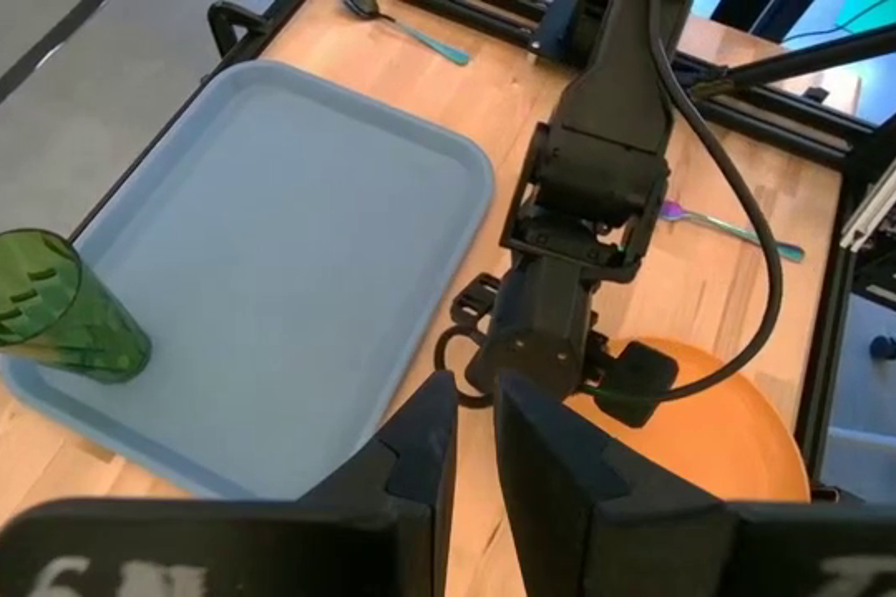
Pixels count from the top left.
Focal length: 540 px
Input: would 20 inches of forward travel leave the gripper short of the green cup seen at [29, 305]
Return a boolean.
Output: False
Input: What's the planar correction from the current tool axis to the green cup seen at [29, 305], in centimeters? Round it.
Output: 32 centimeters left and 9 centimeters down.
